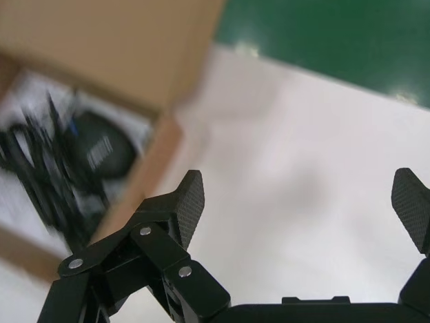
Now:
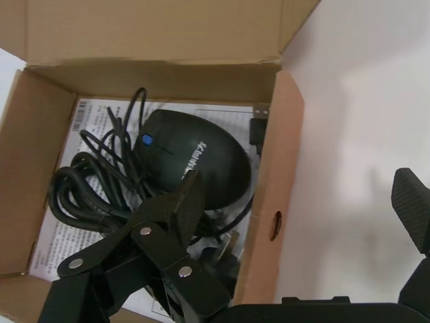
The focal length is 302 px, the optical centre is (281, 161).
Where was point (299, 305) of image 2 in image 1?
on the gripper
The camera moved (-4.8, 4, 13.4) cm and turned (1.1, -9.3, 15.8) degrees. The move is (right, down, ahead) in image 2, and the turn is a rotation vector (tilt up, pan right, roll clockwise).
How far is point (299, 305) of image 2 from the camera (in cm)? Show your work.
Match in image 1: it moves with the camera, so can't triangulate
Depth ≈ 6.8 cm
